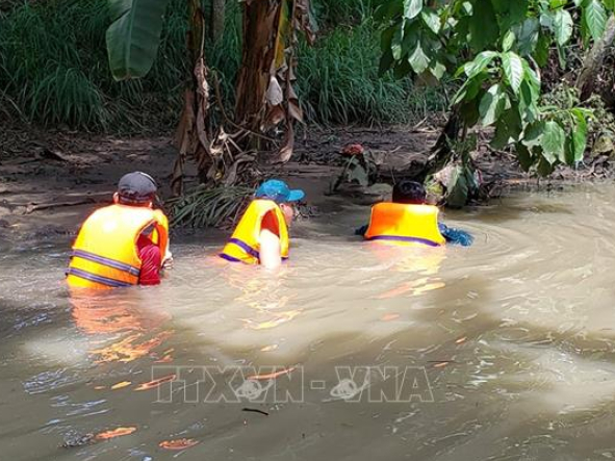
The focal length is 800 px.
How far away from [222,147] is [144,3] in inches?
131

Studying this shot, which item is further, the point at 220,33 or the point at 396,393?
the point at 220,33

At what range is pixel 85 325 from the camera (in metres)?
4.28

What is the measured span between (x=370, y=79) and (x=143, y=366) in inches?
384

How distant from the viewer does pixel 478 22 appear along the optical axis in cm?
548

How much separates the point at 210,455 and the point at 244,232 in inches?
108

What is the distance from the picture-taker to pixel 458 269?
5.90 meters

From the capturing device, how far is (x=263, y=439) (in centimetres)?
315

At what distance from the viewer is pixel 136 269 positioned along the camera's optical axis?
4.85 meters

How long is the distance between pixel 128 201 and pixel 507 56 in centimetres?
329

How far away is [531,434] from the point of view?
327 centimetres

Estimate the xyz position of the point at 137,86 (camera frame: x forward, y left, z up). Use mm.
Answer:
(11568, 2470, 2091)

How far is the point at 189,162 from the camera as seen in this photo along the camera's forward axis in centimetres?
937

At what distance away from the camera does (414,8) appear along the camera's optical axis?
6.29m

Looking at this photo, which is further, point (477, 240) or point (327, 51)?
point (327, 51)

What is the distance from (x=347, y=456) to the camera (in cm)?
304

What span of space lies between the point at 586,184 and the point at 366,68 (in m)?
4.58

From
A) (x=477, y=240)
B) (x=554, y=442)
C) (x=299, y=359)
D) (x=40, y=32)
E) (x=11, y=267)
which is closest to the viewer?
(x=554, y=442)

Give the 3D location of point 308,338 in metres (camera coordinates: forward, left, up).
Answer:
(4.38, -0.01, -0.59)

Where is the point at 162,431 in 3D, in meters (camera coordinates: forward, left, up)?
(3.16, 0.57, -0.80)

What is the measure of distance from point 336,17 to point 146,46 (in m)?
11.4

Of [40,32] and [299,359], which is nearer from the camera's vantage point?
[299,359]

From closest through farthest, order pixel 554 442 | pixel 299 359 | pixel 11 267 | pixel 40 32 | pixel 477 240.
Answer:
pixel 554 442
pixel 299 359
pixel 11 267
pixel 477 240
pixel 40 32
